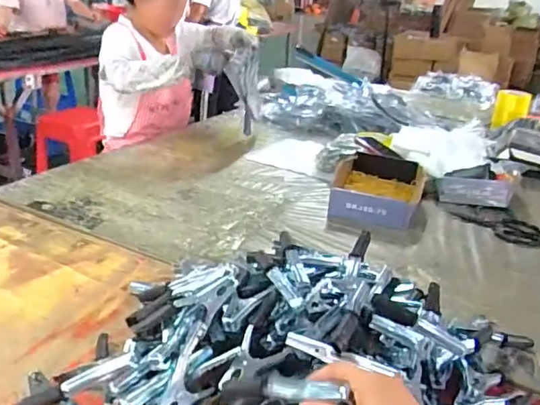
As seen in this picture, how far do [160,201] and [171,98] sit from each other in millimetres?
643

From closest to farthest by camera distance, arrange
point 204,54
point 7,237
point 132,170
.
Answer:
1. point 7,237
2. point 132,170
3. point 204,54

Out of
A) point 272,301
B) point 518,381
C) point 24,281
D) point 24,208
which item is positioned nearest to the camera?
point 272,301

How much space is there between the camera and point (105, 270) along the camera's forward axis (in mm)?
1011

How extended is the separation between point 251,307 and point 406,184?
2.751 ft

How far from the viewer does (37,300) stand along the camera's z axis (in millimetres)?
908

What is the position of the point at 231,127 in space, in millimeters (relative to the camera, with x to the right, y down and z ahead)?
(-142, -281, 1990)

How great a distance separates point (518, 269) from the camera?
1.08 meters

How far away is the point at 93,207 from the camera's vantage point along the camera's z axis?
1253 millimetres

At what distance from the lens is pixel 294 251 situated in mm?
814

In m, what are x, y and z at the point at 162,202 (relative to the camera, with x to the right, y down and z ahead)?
(-0.257, -0.001, 1.291)

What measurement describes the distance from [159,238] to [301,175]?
0.54 m

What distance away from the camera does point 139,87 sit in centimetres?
158.9

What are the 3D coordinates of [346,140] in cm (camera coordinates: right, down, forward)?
(23.7, -19.2, 164.5)

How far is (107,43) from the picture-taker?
5.705 ft

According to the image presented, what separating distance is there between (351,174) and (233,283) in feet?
2.56

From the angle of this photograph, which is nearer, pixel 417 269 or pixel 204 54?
pixel 417 269

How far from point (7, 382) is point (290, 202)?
788mm

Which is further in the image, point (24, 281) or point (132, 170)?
point (132, 170)

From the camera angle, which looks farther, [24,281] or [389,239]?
[389,239]

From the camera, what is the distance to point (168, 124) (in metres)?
1.90

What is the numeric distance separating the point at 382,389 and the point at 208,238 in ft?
2.45

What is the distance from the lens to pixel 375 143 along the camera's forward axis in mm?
1656
